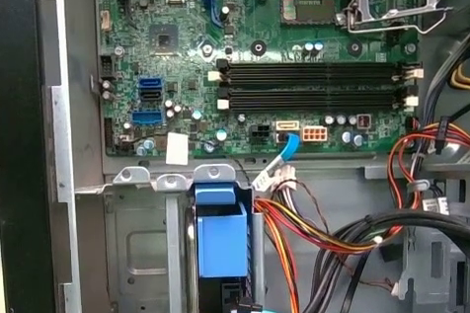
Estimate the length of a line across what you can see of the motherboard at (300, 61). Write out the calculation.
Physical size ~ 25.1 cm
Edge pixels: (100, 61), (417, 61)
Size in pixels = 417 - 100 = 317 px
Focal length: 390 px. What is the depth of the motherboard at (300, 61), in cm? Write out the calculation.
Depth = focal length * physical size / size in pixels = 390 * 25.1 / 317 = 30.9 cm
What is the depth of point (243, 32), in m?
0.307
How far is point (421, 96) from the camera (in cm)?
32.0
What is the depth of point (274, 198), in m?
0.323
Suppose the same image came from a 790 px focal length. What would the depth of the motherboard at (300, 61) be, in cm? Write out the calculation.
Depth = focal length * physical size / size in pixels = 790 * 25.1 / 317 = 62.6 cm
